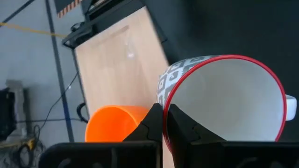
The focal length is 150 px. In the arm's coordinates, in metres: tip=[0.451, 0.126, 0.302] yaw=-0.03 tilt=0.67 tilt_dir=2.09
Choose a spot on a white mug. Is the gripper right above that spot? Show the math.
White mug: pixel (224, 101)
Spot straight below the gripper: (200, 115)
Offset right in the picture ≈ 0.042 m
Offset up in the picture ≈ 0.010 m
Picture right, in the arm's axes = (cos(yaw), sin(yaw)) = (cos(-0.03), sin(-0.03)) = (1.000, -0.030)
Picture up, in the arm's axes = (-sin(yaw), cos(yaw)) = (0.030, 1.000)
Move = offset right · picture right + offset up · picture up = 0.042 · (1.000, -0.030) + 0.010 · (0.030, 1.000) = (0.042, 0.009) m
Target = tip + move = (0.451, 0.126) + (0.042, 0.009) = (0.493, 0.135) m
Distance to move = √(0.042² + 0.009²) = 0.043 m
Lined up (within 0.02 m)? 0.043 ≥ 0.02, so no
